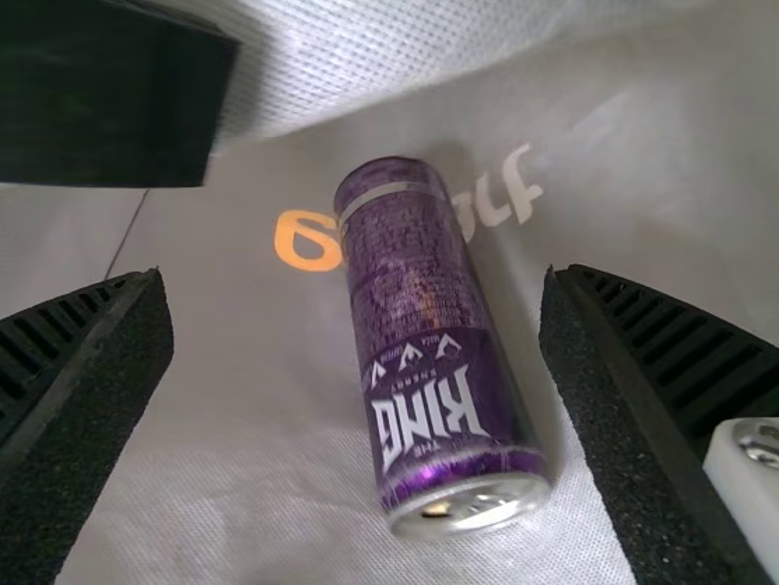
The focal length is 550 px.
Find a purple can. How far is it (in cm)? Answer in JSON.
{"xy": [430, 333], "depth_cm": 18.3}
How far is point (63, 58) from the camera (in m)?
0.062
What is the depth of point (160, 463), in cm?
17.6
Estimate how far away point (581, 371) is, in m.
0.094
